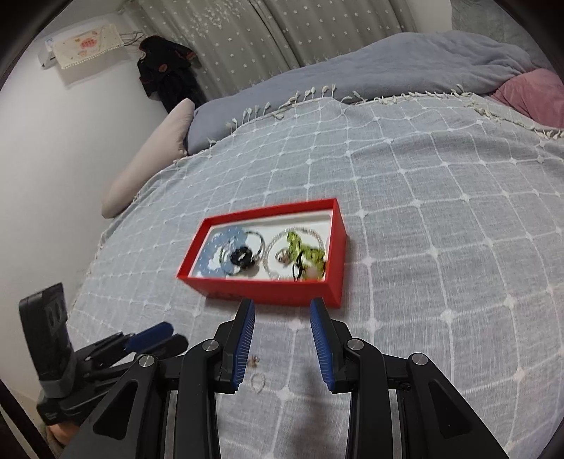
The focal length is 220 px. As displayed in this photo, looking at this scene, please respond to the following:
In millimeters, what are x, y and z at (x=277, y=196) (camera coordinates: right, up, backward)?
(-9, 82, -338)

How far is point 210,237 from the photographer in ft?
0.902

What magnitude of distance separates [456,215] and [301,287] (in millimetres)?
199

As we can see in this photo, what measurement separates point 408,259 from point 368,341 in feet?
0.298

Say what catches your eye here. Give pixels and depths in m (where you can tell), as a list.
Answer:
- green bead string (303,249)
- small earring (253,361)
- red box (279,291): 0.190 m
- ring (258,380)
- beige pillow (152,159): 0.729 m

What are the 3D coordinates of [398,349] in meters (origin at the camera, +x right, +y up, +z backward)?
(0.096, -0.083, -0.150)

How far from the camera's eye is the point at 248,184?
1.318 ft

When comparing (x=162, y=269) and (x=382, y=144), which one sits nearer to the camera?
(x=382, y=144)

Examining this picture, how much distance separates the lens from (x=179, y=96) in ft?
5.360

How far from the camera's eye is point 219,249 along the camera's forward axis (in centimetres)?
25.9

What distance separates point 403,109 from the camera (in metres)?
0.359

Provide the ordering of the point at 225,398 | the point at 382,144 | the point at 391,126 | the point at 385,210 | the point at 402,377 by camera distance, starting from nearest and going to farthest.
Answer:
the point at 402,377 → the point at 225,398 → the point at 385,210 → the point at 382,144 → the point at 391,126

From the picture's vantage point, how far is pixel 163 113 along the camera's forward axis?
168.9cm

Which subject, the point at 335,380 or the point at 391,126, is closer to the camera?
the point at 335,380

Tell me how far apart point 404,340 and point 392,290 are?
0.163ft

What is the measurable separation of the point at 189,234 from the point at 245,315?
335mm

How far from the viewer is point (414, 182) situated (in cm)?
24.2

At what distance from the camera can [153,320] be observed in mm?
293
